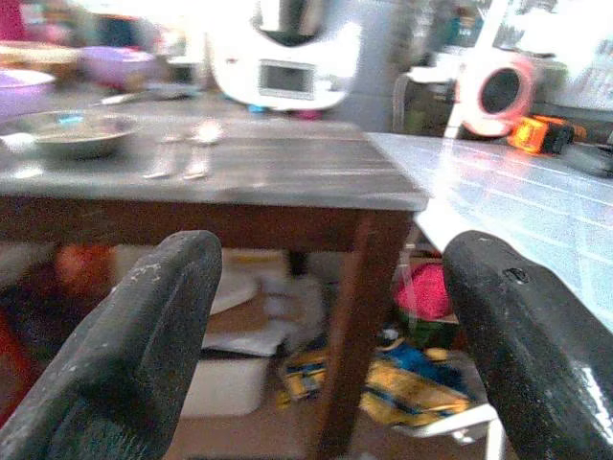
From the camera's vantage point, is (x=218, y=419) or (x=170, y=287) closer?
(x=170, y=287)

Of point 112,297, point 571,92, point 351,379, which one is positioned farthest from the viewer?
point 571,92

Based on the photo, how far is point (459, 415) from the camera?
728mm

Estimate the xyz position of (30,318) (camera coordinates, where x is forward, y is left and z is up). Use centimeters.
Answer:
(92.2, 67.5, -21.2)

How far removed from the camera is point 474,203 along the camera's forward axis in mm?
458

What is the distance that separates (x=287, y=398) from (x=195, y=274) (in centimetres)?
101.3

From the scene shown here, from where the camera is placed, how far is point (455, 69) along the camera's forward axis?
0.795 meters

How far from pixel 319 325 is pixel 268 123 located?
57.5 cm

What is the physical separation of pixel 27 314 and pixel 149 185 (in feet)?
2.517

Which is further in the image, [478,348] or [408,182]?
[408,182]

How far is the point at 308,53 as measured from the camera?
78.1 centimetres

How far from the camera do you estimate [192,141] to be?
0.532 meters

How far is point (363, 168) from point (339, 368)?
30.8 centimetres

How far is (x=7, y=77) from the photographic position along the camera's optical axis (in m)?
0.514

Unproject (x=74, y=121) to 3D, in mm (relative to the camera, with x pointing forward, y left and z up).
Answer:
(486, 300, 137)

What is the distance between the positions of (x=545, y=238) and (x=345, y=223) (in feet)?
0.707

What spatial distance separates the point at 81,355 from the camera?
0.057 metres

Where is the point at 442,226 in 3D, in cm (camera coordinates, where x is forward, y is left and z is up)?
(42.7, -14.3, 0.4)

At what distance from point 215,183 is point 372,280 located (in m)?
0.240

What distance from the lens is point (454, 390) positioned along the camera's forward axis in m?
0.788

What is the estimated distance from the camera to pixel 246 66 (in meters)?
0.754

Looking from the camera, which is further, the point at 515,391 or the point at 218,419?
the point at 218,419

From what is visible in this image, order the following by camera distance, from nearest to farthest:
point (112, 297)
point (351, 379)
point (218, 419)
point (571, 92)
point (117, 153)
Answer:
1. point (112, 297)
2. point (117, 153)
3. point (351, 379)
4. point (571, 92)
5. point (218, 419)
